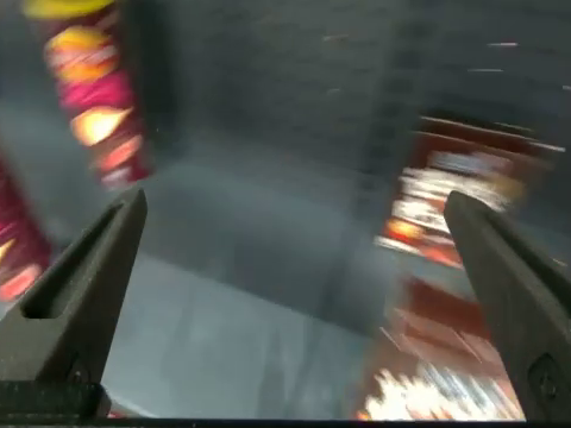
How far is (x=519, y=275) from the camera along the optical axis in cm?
8.6

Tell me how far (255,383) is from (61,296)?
281mm

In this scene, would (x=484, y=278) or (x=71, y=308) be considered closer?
(x=71, y=308)

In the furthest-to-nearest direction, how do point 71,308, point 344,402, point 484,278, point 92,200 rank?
point 92,200, point 344,402, point 484,278, point 71,308

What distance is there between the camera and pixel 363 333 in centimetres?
36.0

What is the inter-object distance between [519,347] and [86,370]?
0.092 meters

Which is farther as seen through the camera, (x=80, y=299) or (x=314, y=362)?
(x=314, y=362)

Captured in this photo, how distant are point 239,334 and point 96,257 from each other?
0.930 feet

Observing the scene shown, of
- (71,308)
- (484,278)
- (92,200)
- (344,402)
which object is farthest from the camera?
(92,200)

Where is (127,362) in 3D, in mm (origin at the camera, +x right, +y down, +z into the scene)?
(-137, 129, 331)

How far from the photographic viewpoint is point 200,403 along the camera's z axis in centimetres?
31.6

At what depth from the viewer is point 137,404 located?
1.027ft

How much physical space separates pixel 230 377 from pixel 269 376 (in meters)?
0.034

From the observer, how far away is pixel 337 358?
345 mm

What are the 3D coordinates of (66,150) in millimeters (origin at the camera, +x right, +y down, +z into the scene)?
(-267, -78, 459)

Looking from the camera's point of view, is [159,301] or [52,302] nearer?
[52,302]

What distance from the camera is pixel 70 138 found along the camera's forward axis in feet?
1.501

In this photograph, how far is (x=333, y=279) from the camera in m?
0.378

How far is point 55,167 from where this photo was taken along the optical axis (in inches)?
17.95

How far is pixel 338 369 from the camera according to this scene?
0.340 meters

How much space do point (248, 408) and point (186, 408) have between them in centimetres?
5.1

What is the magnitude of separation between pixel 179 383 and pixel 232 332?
0.202 ft

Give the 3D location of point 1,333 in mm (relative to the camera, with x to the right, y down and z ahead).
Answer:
(-51, 22, 67)
